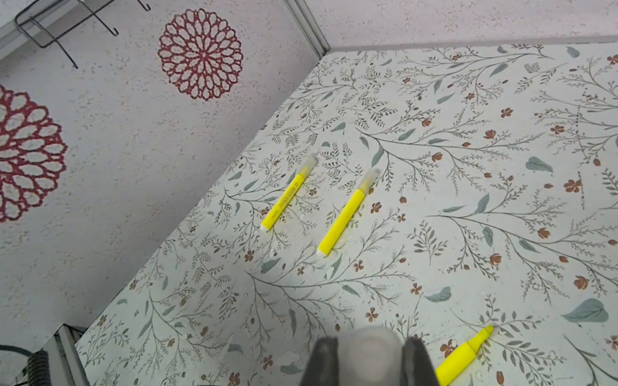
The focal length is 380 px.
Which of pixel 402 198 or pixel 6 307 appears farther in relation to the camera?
pixel 6 307

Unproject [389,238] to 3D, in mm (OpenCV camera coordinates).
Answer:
(101, 50, 468)

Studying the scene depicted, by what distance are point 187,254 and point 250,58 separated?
41.8 cm

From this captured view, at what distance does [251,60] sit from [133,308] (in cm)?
50.4

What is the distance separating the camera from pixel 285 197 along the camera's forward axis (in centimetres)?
61.9

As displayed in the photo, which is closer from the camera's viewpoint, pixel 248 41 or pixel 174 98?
pixel 174 98

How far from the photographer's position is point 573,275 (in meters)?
0.32

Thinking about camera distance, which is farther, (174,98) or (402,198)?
(174,98)

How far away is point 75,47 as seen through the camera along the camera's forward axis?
2.236ft

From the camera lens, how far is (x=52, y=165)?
711mm

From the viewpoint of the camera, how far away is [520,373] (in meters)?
0.31

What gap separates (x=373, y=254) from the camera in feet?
1.53

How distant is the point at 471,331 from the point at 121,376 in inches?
19.15

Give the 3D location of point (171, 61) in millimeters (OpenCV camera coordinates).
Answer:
(-261, -244, 772)

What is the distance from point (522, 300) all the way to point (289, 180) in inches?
16.14

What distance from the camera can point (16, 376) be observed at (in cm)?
76.2

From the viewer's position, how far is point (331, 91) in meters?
0.76
